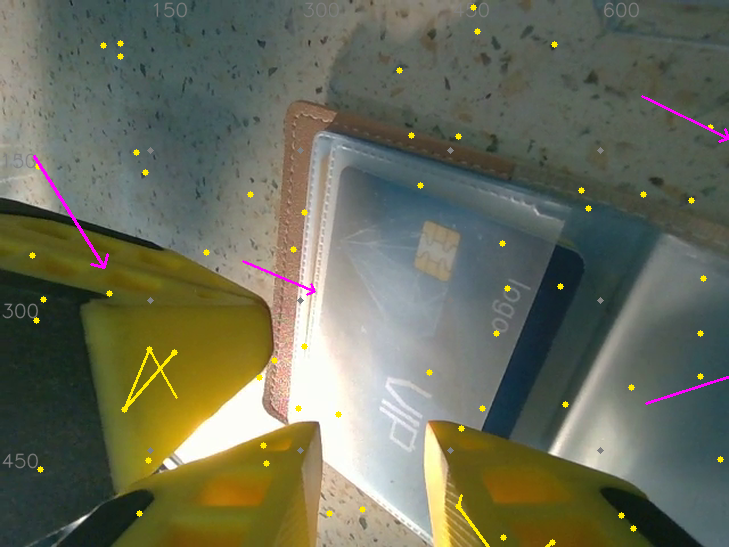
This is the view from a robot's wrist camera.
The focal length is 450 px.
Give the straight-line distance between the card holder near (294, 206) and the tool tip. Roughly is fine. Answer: 62 millimetres.
